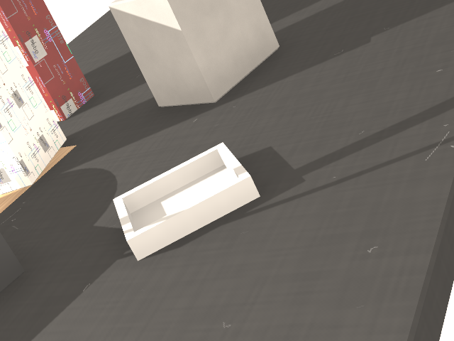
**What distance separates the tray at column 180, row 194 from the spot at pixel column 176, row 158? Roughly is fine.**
8 cm.

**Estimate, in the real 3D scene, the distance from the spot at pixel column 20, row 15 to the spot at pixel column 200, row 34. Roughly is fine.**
25 cm.

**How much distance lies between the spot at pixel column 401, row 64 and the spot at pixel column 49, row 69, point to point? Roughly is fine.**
43 cm.

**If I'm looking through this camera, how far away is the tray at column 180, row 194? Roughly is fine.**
60 cm.

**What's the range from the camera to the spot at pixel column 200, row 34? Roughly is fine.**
74 cm.

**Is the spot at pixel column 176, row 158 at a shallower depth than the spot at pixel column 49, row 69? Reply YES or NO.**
YES.

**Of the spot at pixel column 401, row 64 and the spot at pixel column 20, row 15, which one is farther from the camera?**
The spot at pixel column 20, row 15.

